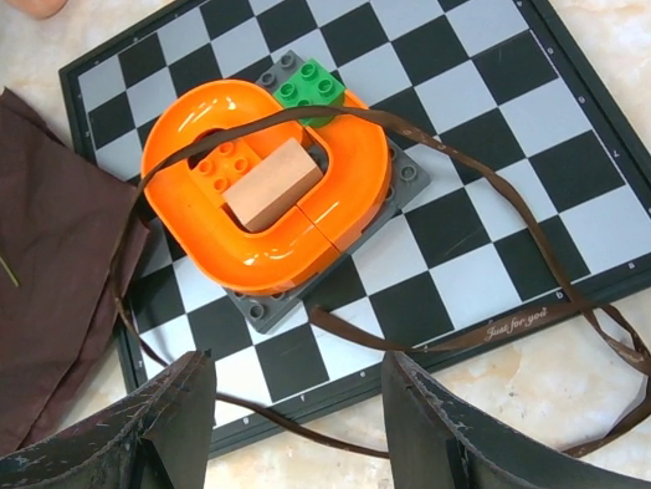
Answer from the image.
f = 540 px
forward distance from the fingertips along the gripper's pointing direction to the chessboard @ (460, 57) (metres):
0.22
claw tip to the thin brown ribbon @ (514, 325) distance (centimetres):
15
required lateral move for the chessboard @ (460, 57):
right
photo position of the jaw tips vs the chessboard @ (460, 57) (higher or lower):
lower
